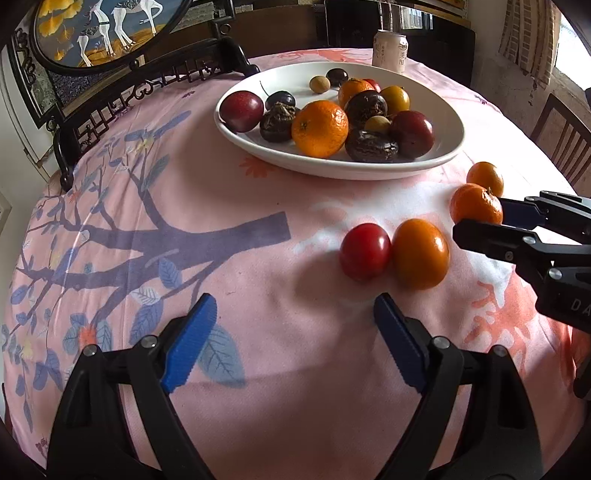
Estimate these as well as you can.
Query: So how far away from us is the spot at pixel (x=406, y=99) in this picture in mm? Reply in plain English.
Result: I'd say 186mm.
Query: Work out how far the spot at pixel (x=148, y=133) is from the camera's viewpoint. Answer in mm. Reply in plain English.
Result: Roughly 241mm.
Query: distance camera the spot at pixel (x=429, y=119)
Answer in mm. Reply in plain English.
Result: Around 203mm.
